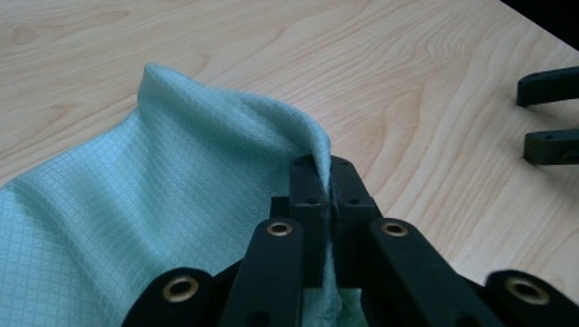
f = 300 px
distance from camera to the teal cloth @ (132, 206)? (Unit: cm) 11.7 cm
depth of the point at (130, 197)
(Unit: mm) 119 mm
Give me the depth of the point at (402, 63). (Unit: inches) 9.2 in
